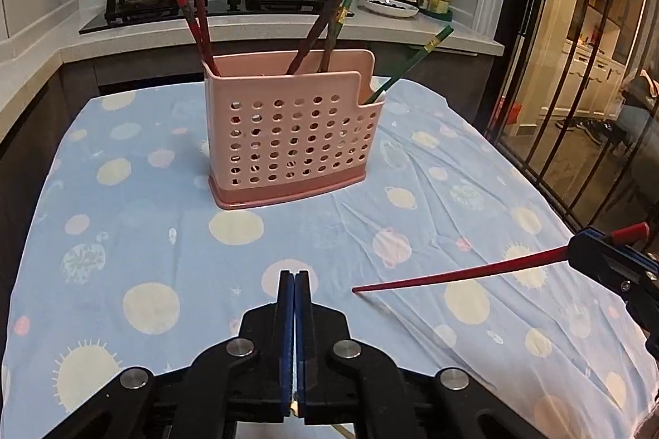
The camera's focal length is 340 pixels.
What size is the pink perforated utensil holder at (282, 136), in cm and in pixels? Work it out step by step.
Real size: about 16.1 cm
Opposite edges: (292, 50), (299, 198)
Size in the image = sqrt((299 - 292)^2 + (198 - 50)^2) = 148 px
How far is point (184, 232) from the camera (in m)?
0.327
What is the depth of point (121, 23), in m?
0.736
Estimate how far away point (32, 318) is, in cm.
22.6
